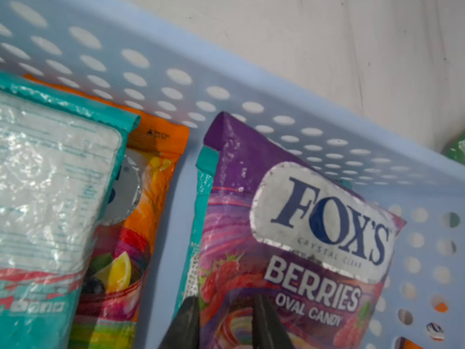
To slide the teal bag at <11, 150> to the horizontal centre of the photo, which way should it move, right or left? Right.
To move the teal bag at <11, 150> closer to the middle of the picture, which way would it have to go, left or right? Right.
